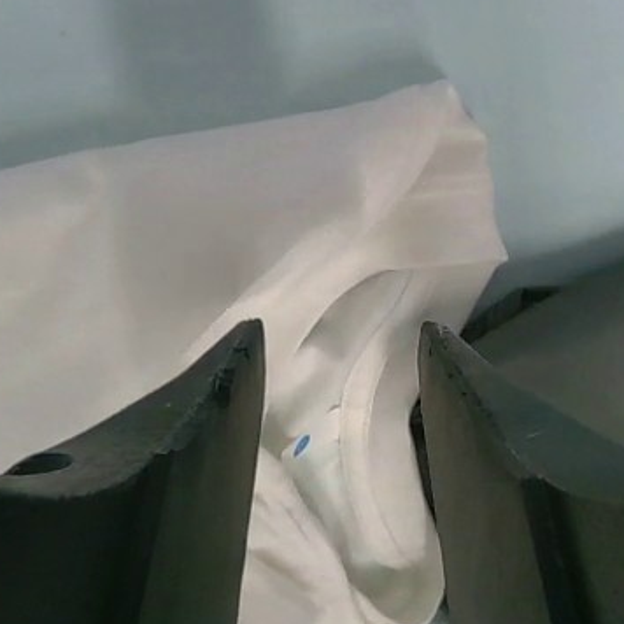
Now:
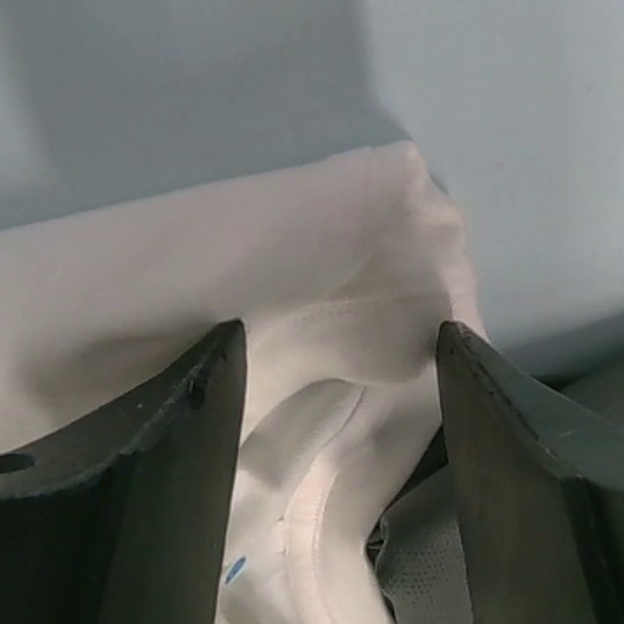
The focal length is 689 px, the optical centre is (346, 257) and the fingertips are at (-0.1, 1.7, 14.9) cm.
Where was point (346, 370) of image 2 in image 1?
[396, 261]
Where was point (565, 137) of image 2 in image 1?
[562, 78]
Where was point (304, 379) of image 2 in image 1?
[360, 274]
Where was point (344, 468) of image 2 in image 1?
[392, 353]
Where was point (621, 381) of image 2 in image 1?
[611, 281]
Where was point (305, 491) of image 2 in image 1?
[359, 375]
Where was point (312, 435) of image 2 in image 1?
[367, 320]
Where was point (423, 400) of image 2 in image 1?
[460, 282]
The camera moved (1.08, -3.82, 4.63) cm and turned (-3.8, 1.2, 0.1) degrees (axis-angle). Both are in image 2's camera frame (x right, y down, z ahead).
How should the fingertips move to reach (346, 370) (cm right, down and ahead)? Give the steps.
In image 1: (396, 261)
Lens distortion: small
Without the rotation = (396, 261) rotated by (3.8, -1.2, -0.1) degrees = (382, 215)
Parallax in y = 215 - 370 = -155 px
Pixels from centre = 215 - 257 = -42 px
Depth = (focal length · move down - pixels from centre · move ahead) / parallax = (689 · (-3.82) - (-42) · 4.63) / (-155) = (-2631.98 - (-194.46)) / (-155) = -2437.52 / (-155) = 15.7 cm
Right of the camera = (x - centre x) · depth / focal length = (346 - 346) · 15.7 / 689 = 0.0 cm
Down from the camera = (y - centre y) · depth / focal length = (370 - 257) · 15.7 / 689 = 2.6 cm
Offset = (right, down, depth) - fingertips = (0.0, 2.6, 15.7) - (-0.1, 1.7, 14.9) = (0.1, 0.9, 0.8) cm
Between the fingers? maybe
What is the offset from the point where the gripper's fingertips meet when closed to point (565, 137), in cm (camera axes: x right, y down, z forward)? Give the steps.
In image 1: (562, 78)
Lens distortion: small
Without the rotation = (562, 78) rotated by (3.8, -1.2, -0.1) degrees = (550, 29)
Parallax in y = 29 - 137 = -108 px
Pixels from centre = 29 - 257 = -228 px
Depth = (focal length · move down - pixels from centre · move ahead) / parallax = (689 · (-3.82) - (-228) · 4.63) / (-108) = (-2631.98 - (-1055.64)) / (-108) = -1576.34 / (-108) = 14.6 cm
Right of the camera = (x - centre x) · depth / focal length = (565 - 346) · 14.6 / 689 = 4.6 cm
Down from the camera = (y - centre y) · depth / focal length = (137 - 257) · 14.6 / 689 = -2.5 cm
Offset = (right, down, depth) - fingertips = (4.6, -2.5, 14.6) - (-0.1, 1.7, 14.9) = (4.7, -4.2, -0.3) cm
Between the fingers? no
